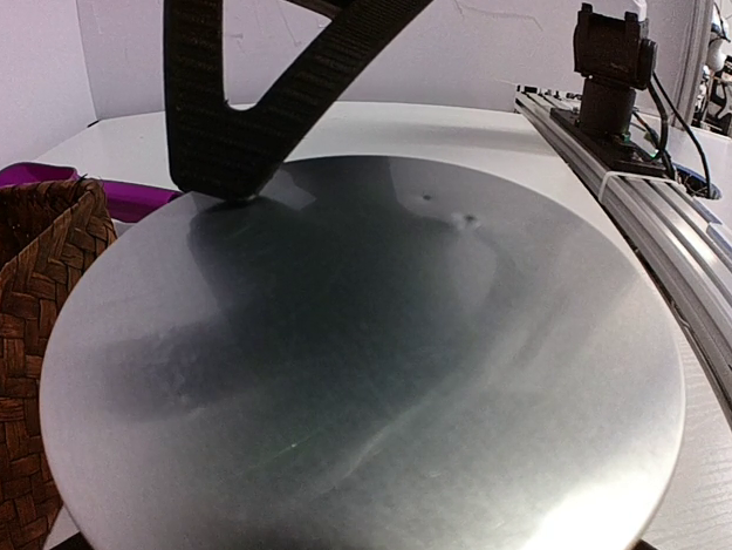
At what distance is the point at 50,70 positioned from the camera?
17.80 inches

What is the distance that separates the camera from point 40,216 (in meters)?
0.145

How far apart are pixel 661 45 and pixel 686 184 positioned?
340 mm

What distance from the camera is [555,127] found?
1.396 feet

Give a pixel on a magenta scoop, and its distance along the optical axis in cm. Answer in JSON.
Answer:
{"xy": [135, 201], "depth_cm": 23.0}

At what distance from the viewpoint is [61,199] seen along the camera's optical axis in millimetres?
137

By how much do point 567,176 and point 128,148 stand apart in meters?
0.489

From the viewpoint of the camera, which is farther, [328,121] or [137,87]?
[137,87]

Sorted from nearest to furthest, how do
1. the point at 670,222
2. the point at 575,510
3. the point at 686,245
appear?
the point at 575,510 → the point at 686,245 → the point at 670,222

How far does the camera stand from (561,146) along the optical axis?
0.405 meters

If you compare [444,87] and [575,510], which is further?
[444,87]

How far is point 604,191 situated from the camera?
30.5 centimetres

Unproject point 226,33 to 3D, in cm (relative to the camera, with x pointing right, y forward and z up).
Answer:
(-21.3, 51.0, 37.2)

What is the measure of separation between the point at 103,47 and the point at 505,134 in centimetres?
67.5

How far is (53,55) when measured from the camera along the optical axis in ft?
1.462

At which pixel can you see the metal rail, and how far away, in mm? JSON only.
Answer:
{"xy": [648, 195], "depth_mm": 275}

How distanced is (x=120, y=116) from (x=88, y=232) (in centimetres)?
65.4

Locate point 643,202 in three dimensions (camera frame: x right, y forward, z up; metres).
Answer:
(0.228, 0.269, 0.059)

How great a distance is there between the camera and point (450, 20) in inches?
19.07
